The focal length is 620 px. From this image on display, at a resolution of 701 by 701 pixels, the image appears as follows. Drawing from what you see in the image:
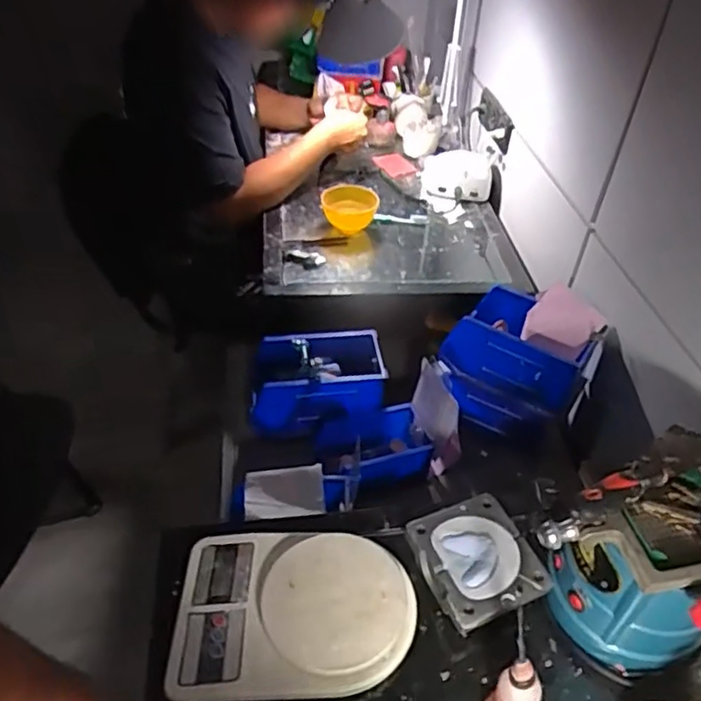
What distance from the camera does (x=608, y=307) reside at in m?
1.03

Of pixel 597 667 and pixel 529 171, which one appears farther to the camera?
pixel 529 171

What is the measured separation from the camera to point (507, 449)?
1.04 m

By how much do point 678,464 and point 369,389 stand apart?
1.684 feet

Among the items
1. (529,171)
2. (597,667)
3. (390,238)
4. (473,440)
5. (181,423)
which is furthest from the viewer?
(181,423)

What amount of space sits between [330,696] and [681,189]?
86.4 cm

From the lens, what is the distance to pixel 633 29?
52.44 inches

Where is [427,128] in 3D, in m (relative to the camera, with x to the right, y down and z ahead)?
(0.183, -0.521, 1.463)

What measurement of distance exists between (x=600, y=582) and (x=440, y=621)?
0.17 m

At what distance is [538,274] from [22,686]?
1.41m

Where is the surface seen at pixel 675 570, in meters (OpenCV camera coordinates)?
(0.280, 0.190, 0.511)

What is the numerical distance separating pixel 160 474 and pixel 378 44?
1.39 meters

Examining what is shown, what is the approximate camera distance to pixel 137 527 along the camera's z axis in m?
1.52

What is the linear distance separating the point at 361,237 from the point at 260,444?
45.2 cm

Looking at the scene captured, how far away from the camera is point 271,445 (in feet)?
3.45

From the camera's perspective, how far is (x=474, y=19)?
1325 mm

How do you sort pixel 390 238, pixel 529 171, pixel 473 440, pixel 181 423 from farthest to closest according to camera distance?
pixel 181 423, pixel 529 171, pixel 390 238, pixel 473 440

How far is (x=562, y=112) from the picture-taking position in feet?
5.04

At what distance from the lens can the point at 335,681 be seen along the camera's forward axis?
0.57 metres

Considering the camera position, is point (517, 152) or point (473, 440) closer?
point (473, 440)

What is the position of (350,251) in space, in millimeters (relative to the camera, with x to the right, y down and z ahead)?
(3, -191, 1215)

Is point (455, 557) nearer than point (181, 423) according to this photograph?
Yes

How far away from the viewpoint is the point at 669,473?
573 millimetres
